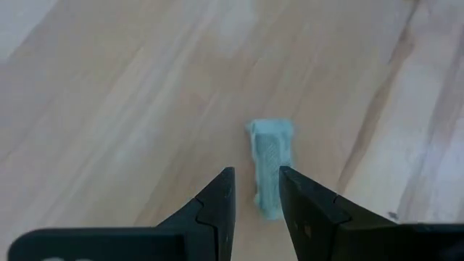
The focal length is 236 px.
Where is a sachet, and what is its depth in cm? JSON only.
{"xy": [272, 155], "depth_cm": 13.0}
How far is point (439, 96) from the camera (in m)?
0.170
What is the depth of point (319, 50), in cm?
15.2
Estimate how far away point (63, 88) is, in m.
0.116
